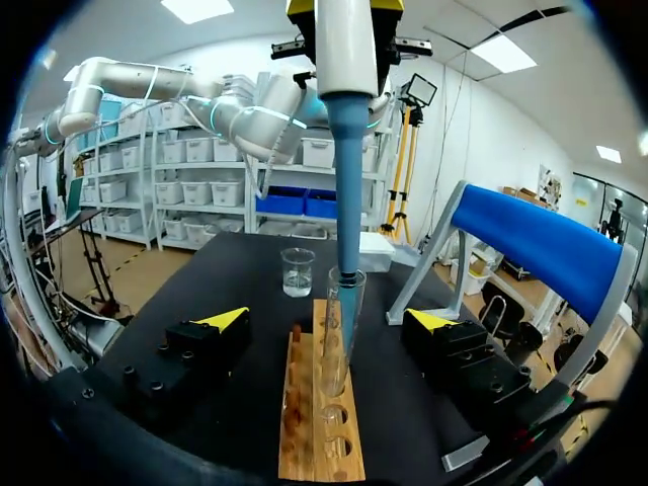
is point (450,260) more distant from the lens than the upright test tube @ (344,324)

Yep.

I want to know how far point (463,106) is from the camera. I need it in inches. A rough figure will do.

78 inches.

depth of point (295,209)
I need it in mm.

1761 millimeters.

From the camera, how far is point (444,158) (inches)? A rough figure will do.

88 inches.

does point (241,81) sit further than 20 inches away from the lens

Yep.

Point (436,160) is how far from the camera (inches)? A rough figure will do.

88 inches.

